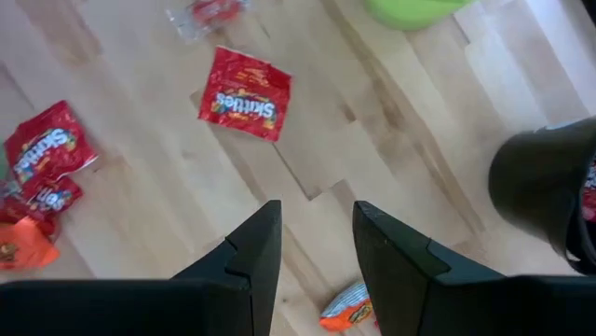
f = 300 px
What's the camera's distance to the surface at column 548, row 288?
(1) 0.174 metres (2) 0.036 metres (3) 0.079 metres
2
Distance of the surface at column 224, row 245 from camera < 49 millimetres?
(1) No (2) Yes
1
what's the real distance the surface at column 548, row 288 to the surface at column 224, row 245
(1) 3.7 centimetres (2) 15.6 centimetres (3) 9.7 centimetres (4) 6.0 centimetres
4
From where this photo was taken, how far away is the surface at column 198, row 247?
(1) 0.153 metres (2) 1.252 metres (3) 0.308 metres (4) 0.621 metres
3
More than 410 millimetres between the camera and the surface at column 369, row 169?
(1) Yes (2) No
2
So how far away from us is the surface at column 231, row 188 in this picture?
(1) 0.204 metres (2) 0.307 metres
2
